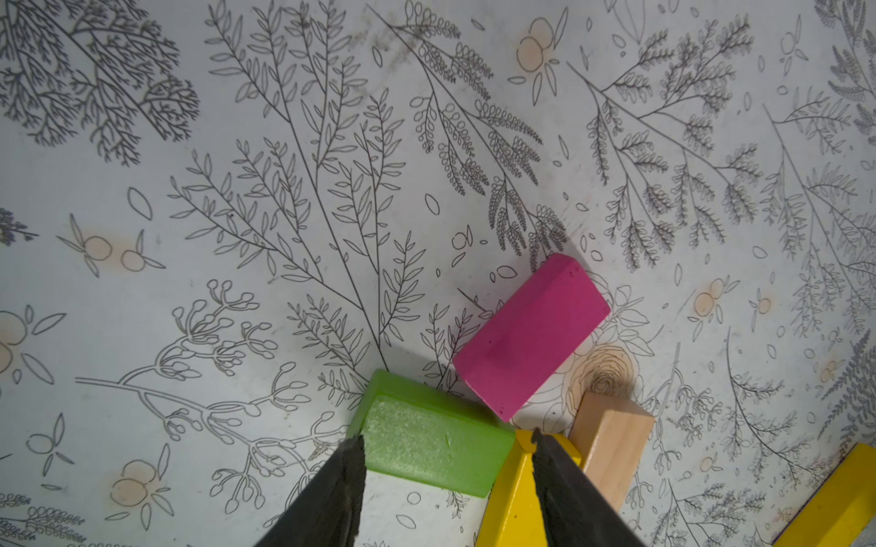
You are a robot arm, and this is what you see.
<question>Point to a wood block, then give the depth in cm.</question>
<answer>[612, 441], 14 cm</answer>
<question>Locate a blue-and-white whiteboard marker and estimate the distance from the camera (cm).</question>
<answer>I can't spot any blue-and-white whiteboard marker.</answer>
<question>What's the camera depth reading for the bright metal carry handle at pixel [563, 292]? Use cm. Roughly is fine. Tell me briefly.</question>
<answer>I can't spot any bright metal carry handle.</answer>
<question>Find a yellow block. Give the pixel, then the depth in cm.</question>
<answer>[509, 497], 13 cm</answer>
